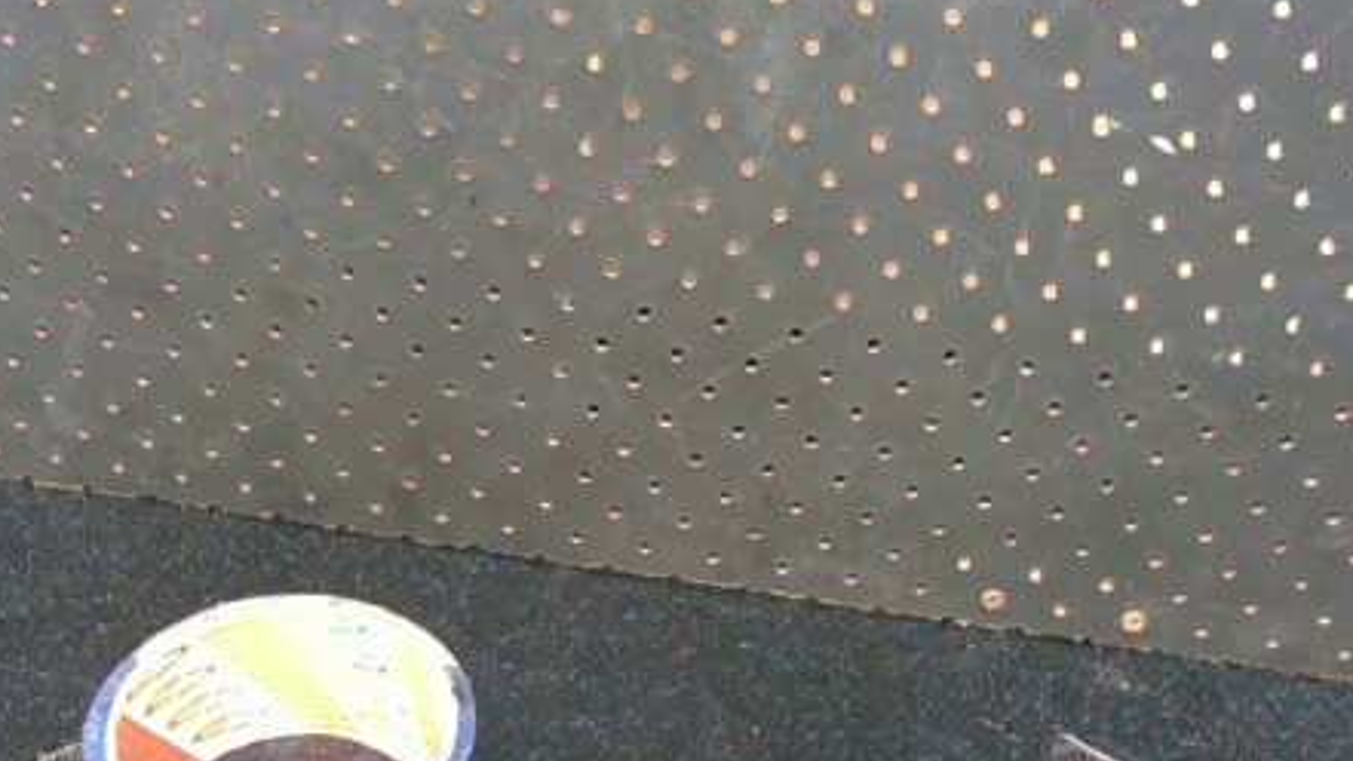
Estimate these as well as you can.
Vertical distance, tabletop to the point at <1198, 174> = 17 cm
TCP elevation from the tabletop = 16 cm
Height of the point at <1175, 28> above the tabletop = 21 cm
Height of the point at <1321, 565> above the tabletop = 5 cm
